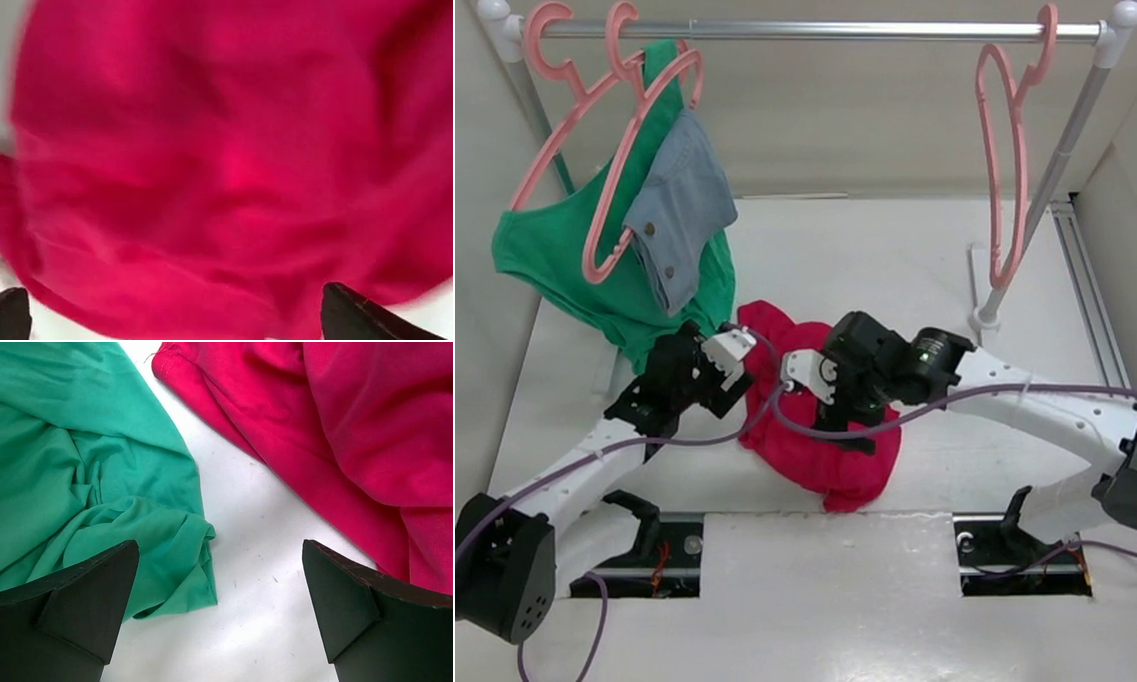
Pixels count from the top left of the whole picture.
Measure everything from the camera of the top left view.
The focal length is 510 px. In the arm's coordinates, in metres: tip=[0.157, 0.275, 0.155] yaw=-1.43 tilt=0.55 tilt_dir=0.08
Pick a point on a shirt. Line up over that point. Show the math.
Shirt: at (294, 137)
Where the gripper would land: (174, 210)
Offset right in the picture ≈ 0.053 m
Offset up in the picture ≈ 0.032 m
Picture right, in the arm's axes = (cos(yaw), sin(yaw)) = (cos(-1.43), sin(-1.43)) = (0.140, -0.990)
Picture up, in the arm's axes = (-sin(yaw), cos(yaw)) = (0.990, 0.140)
Move = offset right * picture right + offset up * picture up = 0.053 * (0.140, -0.990) + 0.032 * (0.990, 0.140) = (0.039, -0.048) m
New position = tip + move = (0.157, 0.275) + (0.039, -0.048) = (0.196, 0.227) m
Length of the move = sqrt(0.039^2 + (-0.048)^2) = 0.062 m
Lined up already (within 0.02 m)? 0.062 >= 0.02, so no
